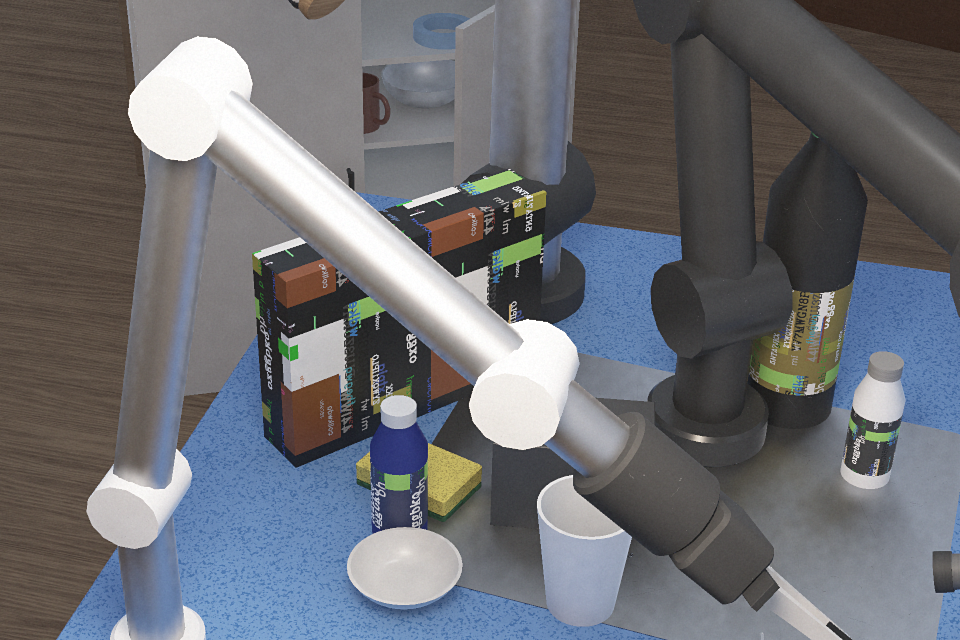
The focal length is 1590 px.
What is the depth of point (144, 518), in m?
1.137
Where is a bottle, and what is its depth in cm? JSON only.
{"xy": [818, 279], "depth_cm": 144.5}
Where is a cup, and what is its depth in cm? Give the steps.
Position in the image: (579, 560)
Endpoints: (542, 554), (629, 545)
Apparent size = sqrt((629 - 542)**2 + (554 - 545)**2) = 87 px
Actual size ~ 7.0 cm
Depth = focal length * actual size / apparent size = 1590 * 7.0 / 87 = 127.9 cm
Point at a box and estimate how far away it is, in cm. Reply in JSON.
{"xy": [358, 343], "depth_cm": 144.6}
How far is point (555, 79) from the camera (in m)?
1.557
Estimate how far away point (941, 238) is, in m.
1.099
